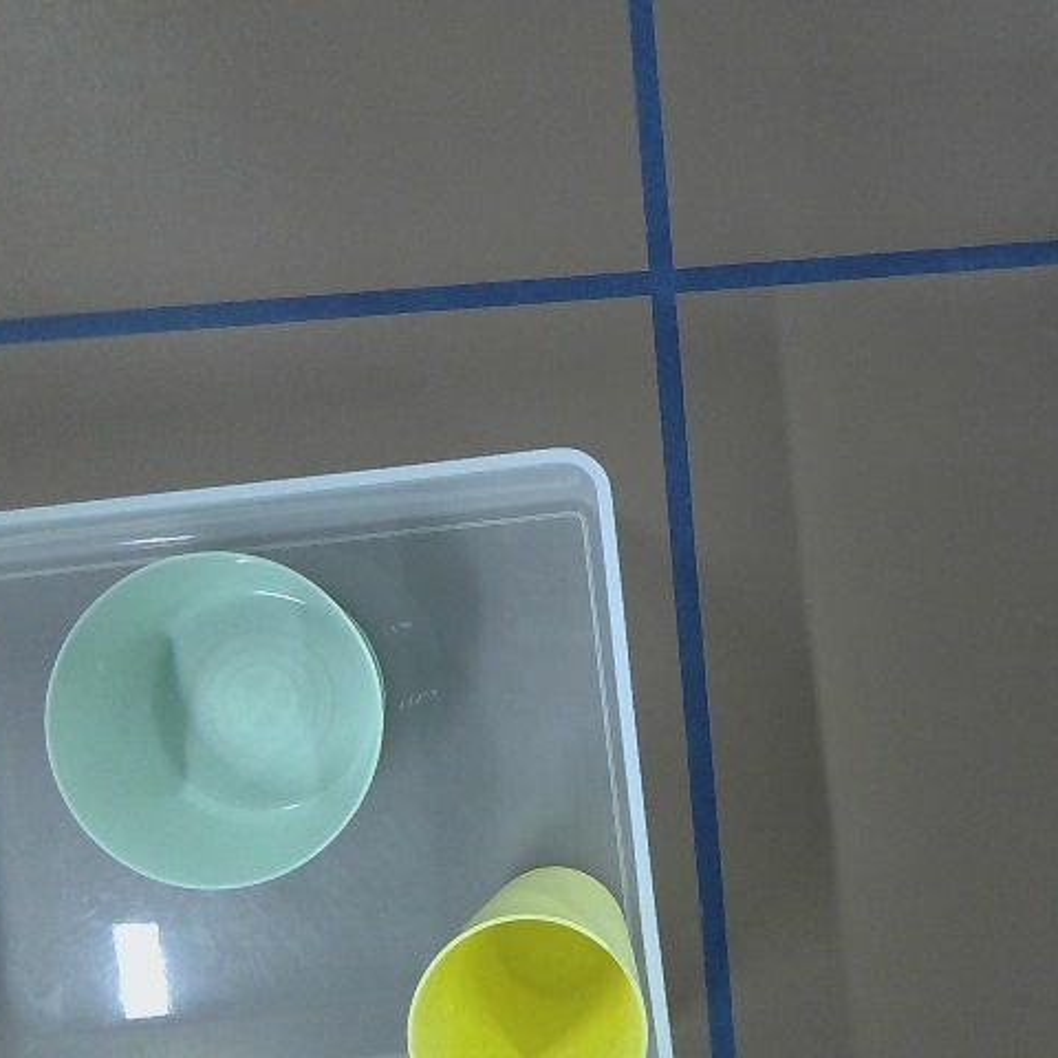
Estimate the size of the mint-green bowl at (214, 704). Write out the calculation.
Real size ≈ 12.3 cm
Edges: (214, 552), (214, 887)
Size in pixels = 887 − 552 = 335 px
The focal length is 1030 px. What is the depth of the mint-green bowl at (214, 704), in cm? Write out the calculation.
Depth = focal length × real size ÷ size in pixels = 1030 × 12.3 ÷ 335 = 37.8 cm
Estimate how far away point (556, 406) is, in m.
0.411
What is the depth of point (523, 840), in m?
0.409
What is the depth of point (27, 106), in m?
0.408
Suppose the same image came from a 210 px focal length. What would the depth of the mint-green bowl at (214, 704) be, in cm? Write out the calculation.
Depth = focal length × real size ÷ size in pixels = 210 × 12.3 ÷ 335 = 7.7 cm
